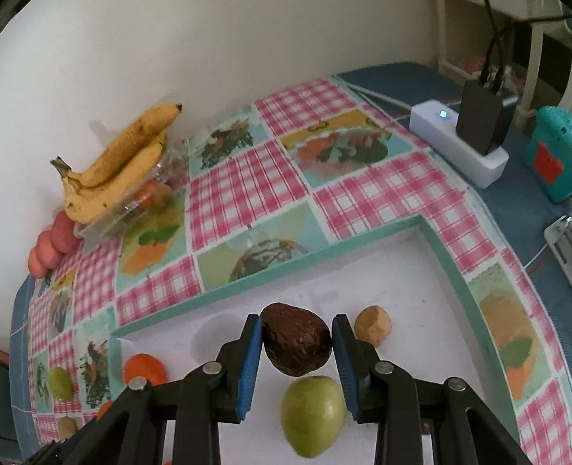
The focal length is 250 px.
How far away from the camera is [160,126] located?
0.832ft

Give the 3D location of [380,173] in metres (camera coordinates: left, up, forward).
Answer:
(-0.085, 0.055, 0.209)

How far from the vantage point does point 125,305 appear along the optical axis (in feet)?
0.733

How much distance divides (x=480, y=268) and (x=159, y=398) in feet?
0.705

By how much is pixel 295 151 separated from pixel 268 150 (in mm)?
37

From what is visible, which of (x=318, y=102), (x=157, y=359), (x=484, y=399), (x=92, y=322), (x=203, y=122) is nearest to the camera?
(x=484, y=399)

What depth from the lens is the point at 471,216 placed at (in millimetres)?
168

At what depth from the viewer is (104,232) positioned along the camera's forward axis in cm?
26.1

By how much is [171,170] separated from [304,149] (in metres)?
0.152

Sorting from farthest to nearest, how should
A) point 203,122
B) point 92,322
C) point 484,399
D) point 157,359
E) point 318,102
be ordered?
point 203,122 → point 318,102 → point 92,322 → point 157,359 → point 484,399

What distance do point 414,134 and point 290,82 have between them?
23.1 cm

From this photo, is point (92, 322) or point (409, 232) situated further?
point (92, 322)

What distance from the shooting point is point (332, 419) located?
0.335 feet

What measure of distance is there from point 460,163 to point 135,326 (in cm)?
34.2

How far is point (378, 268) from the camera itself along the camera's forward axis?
171mm

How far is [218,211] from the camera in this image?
24.3 centimetres

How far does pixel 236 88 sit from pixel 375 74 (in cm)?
22.8

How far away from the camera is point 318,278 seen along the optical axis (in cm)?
18.0

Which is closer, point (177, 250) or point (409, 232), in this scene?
point (409, 232)

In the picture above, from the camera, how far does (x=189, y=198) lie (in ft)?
0.911

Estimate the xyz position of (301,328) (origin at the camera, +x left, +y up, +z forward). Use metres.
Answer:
(-0.007, -0.043, 0.107)

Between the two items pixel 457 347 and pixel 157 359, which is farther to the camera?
pixel 157 359

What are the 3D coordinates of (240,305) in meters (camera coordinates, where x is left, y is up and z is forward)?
(0.036, -0.056, 0.186)
